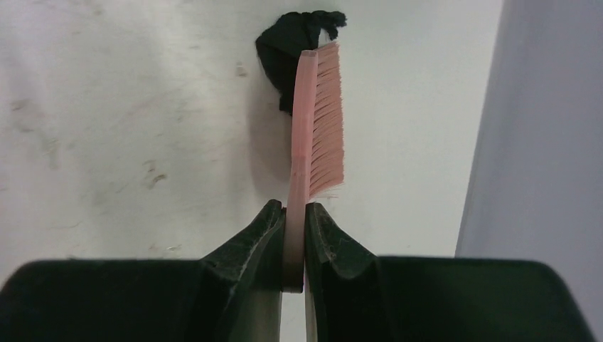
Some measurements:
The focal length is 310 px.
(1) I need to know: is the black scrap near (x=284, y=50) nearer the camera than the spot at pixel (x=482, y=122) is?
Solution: yes
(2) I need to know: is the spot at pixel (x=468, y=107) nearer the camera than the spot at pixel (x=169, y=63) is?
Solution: no
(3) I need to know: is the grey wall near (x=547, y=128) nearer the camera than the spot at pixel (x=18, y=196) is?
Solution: no
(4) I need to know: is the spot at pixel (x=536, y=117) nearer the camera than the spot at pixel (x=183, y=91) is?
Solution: no
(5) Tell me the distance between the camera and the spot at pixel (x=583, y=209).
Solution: 30.2 centimeters
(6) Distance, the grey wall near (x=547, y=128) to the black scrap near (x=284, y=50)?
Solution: 29.1 centimeters
